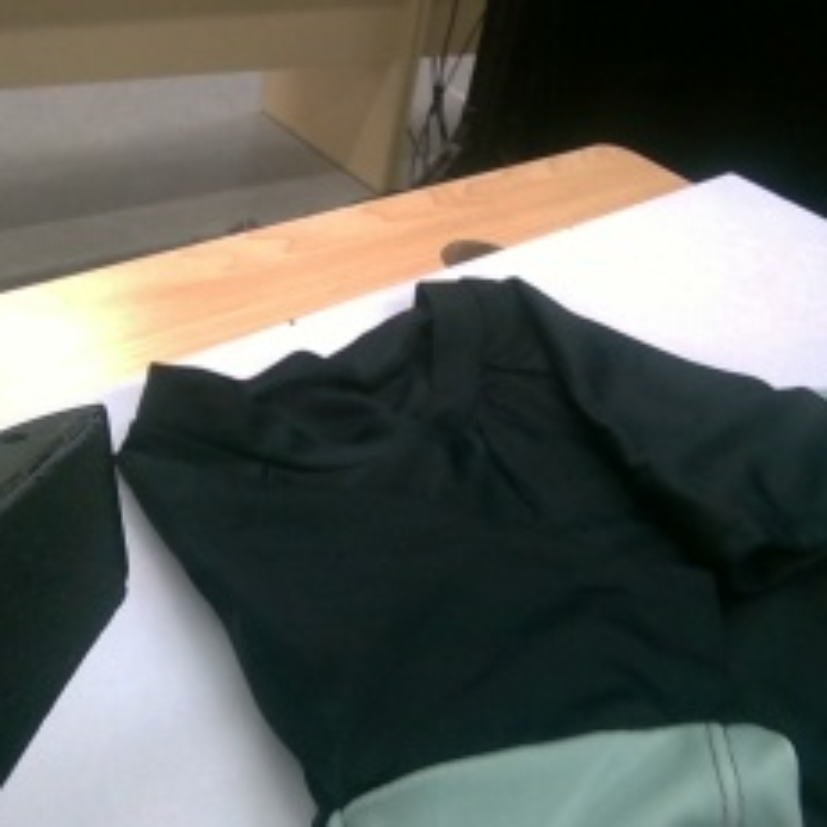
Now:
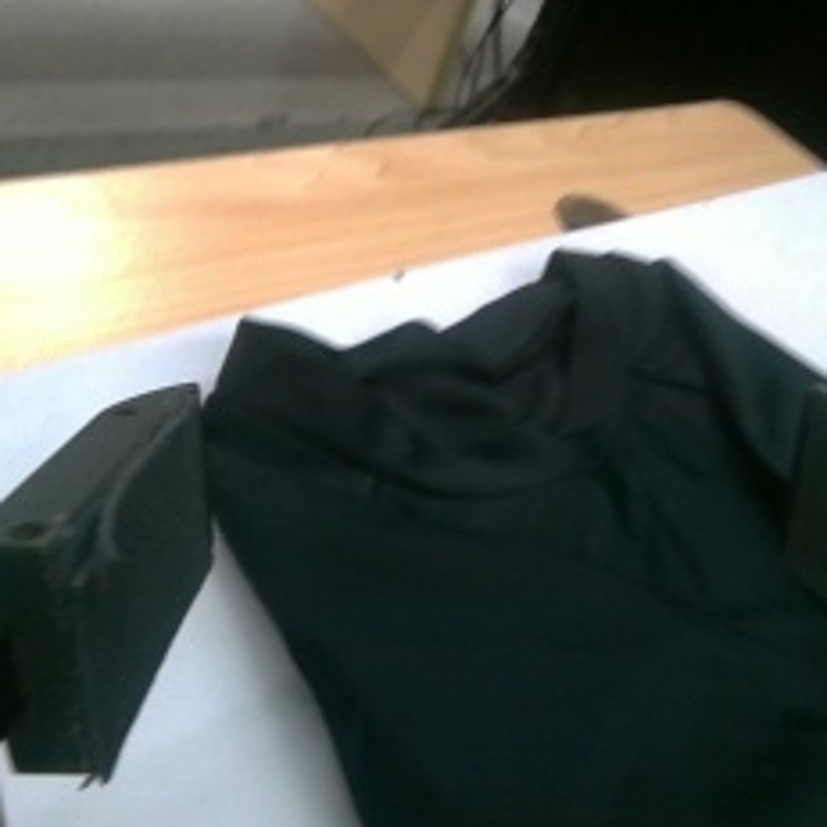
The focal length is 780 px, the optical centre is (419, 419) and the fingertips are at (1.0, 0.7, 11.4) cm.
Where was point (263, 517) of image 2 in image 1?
[171, 492]
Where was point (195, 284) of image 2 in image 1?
[136, 353]
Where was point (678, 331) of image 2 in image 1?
[529, 332]
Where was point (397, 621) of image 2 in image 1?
[266, 545]
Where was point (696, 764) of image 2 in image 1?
[491, 616]
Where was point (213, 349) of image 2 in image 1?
[137, 389]
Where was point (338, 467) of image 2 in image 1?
[234, 459]
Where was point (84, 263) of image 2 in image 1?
[50, 347]
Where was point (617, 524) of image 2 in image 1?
[454, 473]
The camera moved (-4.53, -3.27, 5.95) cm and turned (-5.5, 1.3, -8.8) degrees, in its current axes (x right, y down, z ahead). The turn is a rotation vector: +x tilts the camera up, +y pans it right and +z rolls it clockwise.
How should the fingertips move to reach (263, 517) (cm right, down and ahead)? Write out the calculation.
Same point in image 1: (171, 492)
Lens distortion: small
Without the rotation = (171, 492) rotated by (5.5, -1.3, 8.8) degrees = (149, 377)
Disparity in y = 377 - 517 = -140 px
Pixels from centre = 377 - 419 = -42 px
Depth = (focal length × move down - pixels from centre × move ahead) / disparity = (780 × (-3.27) - (-42) × 5.95) / (-140) = (-2550.6 - (-249.9)) / (-140) = -2300.7 / (-140) = 16.4 cm
Right of the camera = (x - centre x) × depth / focal length = (263 - 419) × 16.4 / 780 = -3.3 cm
Down from the camera = (y - centre y) × depth / focal length = (517 - 419) × 16.4 / 780 = 2.1 cm
From the fingertips = (right, down, depth) - fingertips = (-3.3, 2.1, 16.4) - (1.0, 0.7, 11.4) = (-4.3, 1.4, 5.0) cm
If I closed now, would that point be between the fingertips? no
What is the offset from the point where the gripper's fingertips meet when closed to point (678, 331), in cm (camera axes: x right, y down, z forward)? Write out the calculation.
Same point in image 1: (529, 332)
Lens distortion: small
Without the rotation = (529, 332) rotated by (5.5, -1.3, 8.8) degrees = (530, 273)
Disparity in x = 530 - 678 = -148 px
Pixels from centre = 530 - 419 = 111 px
Depth = (focal length × move right - pixels from centre × move ahead) / disparity = (780 × (-4.53) - 111 × 5.95) / (-148) = (-3533.4 - 660.45) / (-148) = -4193.85 / (-148) = 28.3 cm
Right of the camera = (x - centre x) × depth / focal length = (678 - 419) × 28.3 / 780 = 9.4 cm
Down from the camera = (y - centre y) × depth / focal length = (331 - 419) × 28.3 / 780 = -3.2 cm
From the fingertips = (right, down, depth) - fingertips = (9.4, -3.2, 28.3) - (1.0, 0.7, 11.4) = (8.4, -3.9, 16.9) cm
If I closed now, would that point be between the fingertips? no
